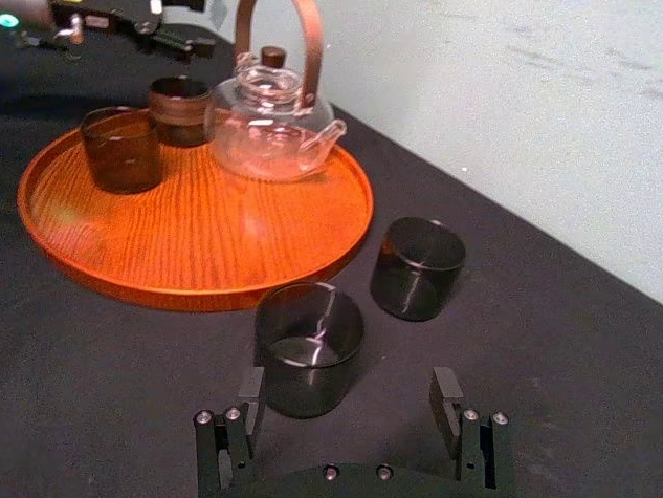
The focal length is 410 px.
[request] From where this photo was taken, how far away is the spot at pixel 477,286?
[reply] The camera is 37.5 cm from the spot at pixel 477,286.
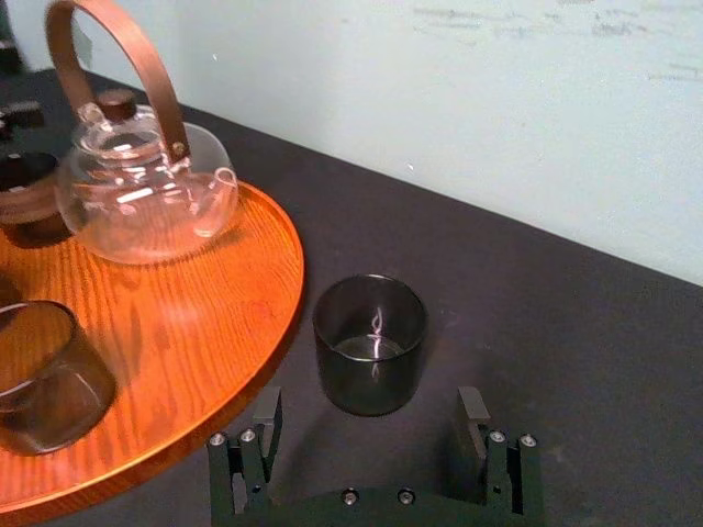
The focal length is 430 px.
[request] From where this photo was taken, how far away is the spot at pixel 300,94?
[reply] The camera is 49.3 cm from the spot at pixel 300,94.
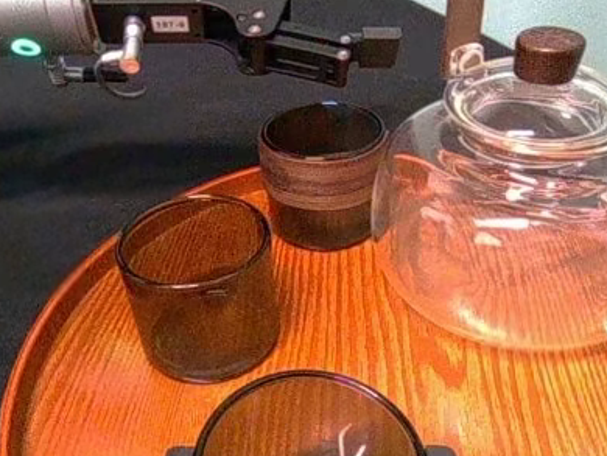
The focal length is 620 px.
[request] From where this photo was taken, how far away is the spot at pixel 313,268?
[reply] The camera is 33.6 cm from the spot at pixel 313,268.
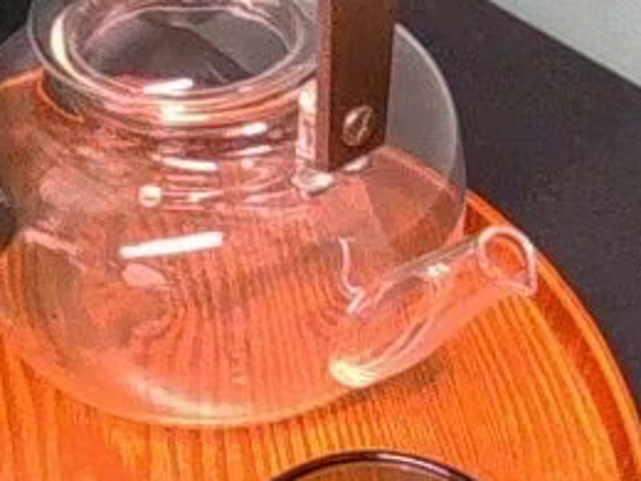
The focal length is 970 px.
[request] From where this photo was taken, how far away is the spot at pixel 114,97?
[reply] The camera is 23.2 cm from the spot at pixel 114,97.
